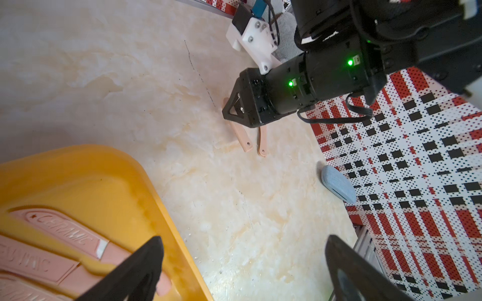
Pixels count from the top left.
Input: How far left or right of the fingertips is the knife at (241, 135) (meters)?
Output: left 0.003 m
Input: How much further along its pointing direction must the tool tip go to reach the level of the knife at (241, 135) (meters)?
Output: about 0.255 m
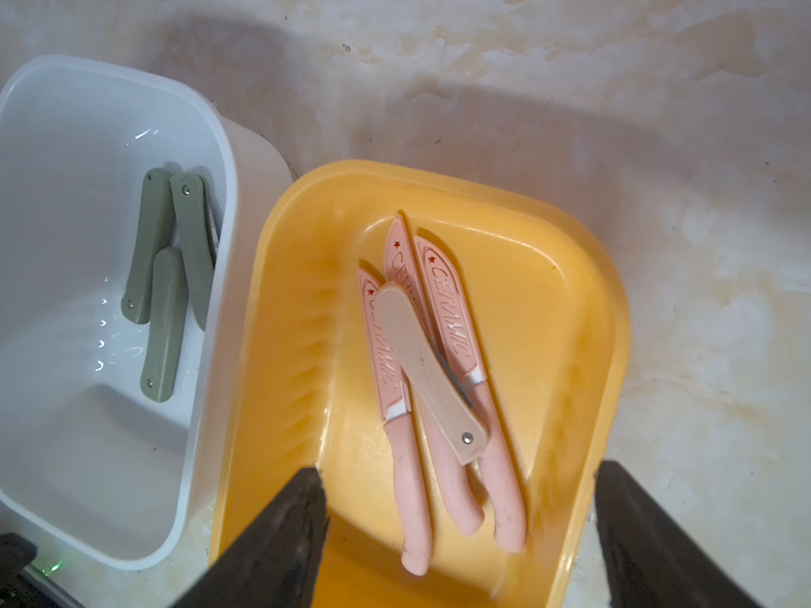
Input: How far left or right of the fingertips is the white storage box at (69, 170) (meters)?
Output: left 0.247 m
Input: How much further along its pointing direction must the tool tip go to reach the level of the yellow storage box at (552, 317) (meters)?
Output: about 0.122 m
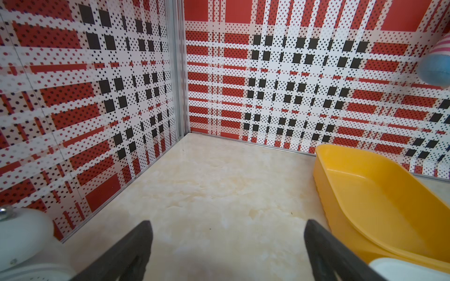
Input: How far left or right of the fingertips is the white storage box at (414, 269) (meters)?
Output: right 0.185 m
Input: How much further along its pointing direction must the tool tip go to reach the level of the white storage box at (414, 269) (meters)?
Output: about 0.021 m
